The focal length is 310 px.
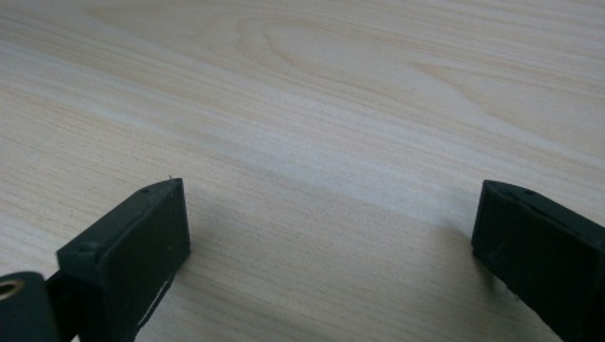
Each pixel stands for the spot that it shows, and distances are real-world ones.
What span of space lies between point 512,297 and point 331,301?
0.054 meters

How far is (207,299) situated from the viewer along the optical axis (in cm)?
9.1

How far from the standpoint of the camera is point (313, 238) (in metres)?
0.099

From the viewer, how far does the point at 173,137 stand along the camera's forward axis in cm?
11.8

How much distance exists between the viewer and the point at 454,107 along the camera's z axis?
0.407 ft

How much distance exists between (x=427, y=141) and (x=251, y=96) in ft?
0.233

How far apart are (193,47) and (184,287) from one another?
0.340 ft

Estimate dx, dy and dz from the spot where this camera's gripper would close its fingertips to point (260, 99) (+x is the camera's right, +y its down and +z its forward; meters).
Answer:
(-0.026, -0.036, 0.014)

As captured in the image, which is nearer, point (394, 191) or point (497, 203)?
point (497, 203)

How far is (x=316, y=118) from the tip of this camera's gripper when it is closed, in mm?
28

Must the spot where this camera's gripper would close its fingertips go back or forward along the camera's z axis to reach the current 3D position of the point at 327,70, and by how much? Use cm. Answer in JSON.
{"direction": "forward", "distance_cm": 2.1}

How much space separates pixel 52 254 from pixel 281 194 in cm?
7.5

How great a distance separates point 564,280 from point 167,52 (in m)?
0.156

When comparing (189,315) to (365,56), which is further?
(365,56)

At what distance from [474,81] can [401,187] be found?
0.204 ft

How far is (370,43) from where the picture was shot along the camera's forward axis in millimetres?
141

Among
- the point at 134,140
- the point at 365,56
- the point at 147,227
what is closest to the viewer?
the point at 147,227

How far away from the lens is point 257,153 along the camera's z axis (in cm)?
11.4

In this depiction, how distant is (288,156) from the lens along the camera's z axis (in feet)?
0.373

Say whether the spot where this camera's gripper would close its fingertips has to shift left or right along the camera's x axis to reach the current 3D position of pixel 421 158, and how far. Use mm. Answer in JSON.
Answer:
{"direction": "right", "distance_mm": 35}

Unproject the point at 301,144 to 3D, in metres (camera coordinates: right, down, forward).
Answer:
(0.000, -0.010, 0.116)

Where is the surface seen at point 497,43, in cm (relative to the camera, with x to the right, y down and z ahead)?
(9.0, -5.9, 14.1)

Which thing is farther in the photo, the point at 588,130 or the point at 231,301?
the point at 588,130

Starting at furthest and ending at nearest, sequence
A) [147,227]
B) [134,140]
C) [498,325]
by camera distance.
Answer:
[134,140]
[498,325]
[147,227]

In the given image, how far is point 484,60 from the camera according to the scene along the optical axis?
136 mm

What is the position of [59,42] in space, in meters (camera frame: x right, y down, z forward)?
(-0.112, -0.060, 0.142)

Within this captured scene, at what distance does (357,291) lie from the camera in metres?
0.092
